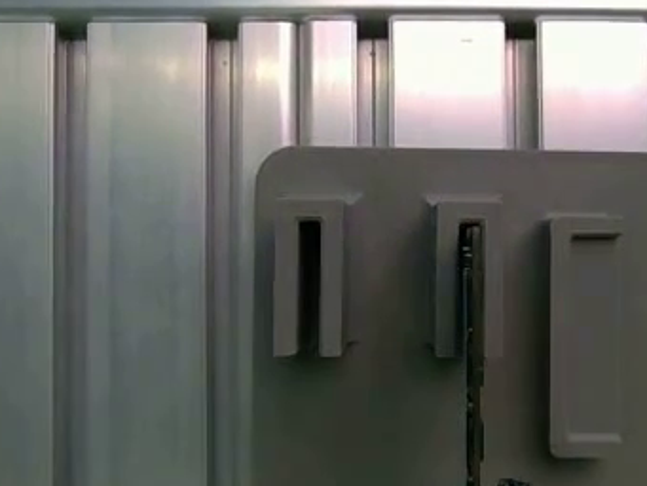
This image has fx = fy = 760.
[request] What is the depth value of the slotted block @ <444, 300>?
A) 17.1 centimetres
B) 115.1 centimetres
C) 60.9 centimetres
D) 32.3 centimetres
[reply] A) 17.1 centimetres
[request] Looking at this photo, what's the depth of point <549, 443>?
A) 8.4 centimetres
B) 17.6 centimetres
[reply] B) 17.6 centimetres
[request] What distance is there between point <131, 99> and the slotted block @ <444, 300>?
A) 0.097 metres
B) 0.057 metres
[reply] A) 0.097 metres
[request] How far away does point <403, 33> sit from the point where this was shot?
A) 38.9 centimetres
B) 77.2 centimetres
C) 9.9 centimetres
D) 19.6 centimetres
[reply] D) 19.6 centimetres
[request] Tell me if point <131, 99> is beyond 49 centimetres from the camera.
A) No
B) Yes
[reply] A) No
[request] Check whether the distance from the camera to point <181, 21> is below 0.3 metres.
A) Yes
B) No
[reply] A) Yes
